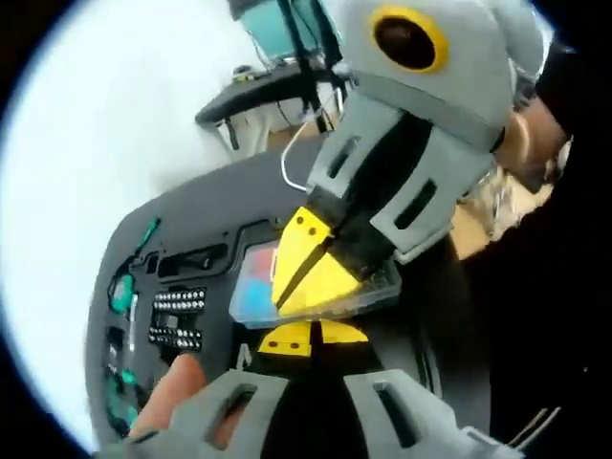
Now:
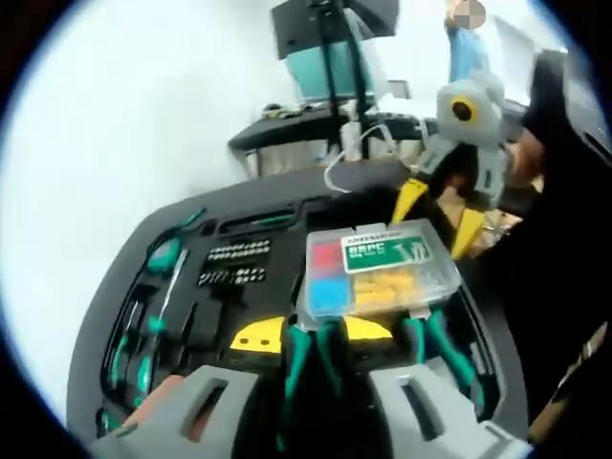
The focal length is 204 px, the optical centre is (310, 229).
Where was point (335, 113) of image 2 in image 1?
[305, 68]
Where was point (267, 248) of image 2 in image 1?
[201, 302]
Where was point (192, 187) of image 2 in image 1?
[159, 178]
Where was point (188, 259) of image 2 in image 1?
[139, 305]
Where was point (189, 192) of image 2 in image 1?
[161, 183]
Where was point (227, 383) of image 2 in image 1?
on the gripper
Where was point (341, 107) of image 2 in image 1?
[313, 59]
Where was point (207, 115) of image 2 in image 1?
[165, 96]
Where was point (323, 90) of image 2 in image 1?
[289, 45]
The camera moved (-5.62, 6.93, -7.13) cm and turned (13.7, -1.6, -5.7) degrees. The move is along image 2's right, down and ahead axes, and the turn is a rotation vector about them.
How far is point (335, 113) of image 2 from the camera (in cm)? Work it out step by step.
Match in image 1: (305, 68)
Lens distortion: too large to triangulate
Depth ~ 75.9 cm
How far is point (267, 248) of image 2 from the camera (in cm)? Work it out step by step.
Match in image 1: (201, 302)
Lens distortion: too large to triangulate
Depth ~ 20.9 cm
